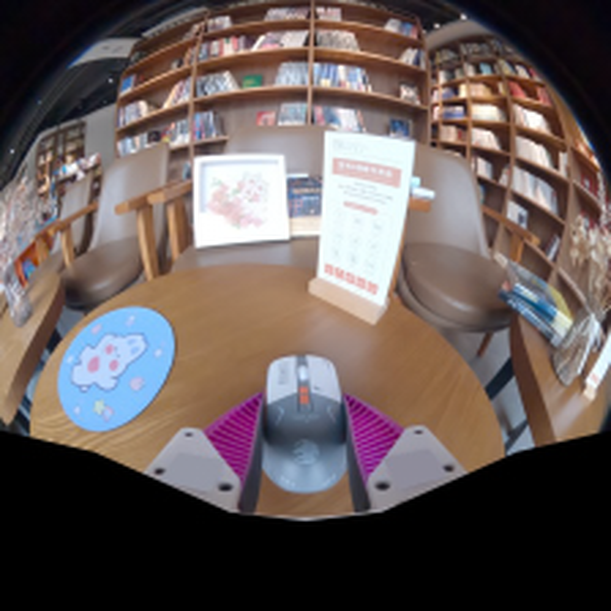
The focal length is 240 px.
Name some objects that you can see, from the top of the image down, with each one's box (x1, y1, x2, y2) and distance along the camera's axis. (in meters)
book: [256, 112, 278, 125]; 1.413 m
book: [390, 117, 412, 139]; 1.314 m
brown leather chair: [172, 125, 327, 273]; 0.739 m
white menu sign: [316, 131, 415, 306]; 0.225 m
brown leather chair: [396, 147, 537, 355]; 0.599 m
white framed picture: [194, 155, 289, 248]; 0.648 m
book: [286, 175, 322, 235]; 0.731 m
wooden sign holder: [308, 221, 406, 325]; 0.316 m

